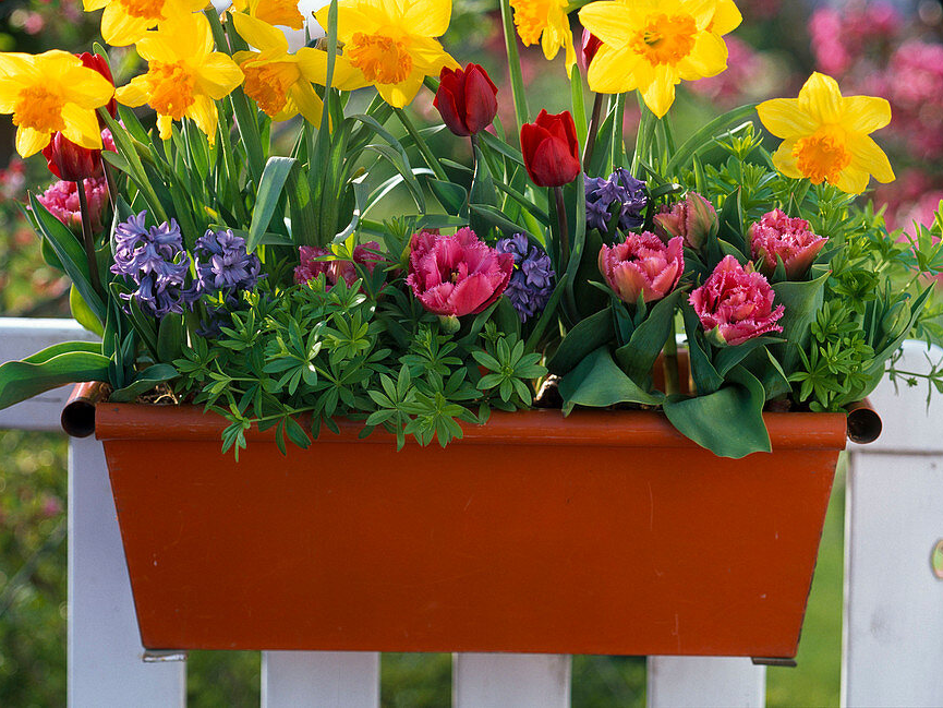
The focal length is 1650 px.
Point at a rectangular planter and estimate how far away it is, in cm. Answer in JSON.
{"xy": [472, 536], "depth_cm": 109.5}
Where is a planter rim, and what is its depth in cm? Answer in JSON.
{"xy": [491, 432], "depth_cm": 104.5}
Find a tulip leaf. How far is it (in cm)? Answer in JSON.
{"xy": [40, 374], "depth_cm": 105.5}
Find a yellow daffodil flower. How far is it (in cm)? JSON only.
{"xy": [655, 28], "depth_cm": 102.8}
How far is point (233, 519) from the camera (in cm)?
109.6
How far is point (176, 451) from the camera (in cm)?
106.9
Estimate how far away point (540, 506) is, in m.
1.085
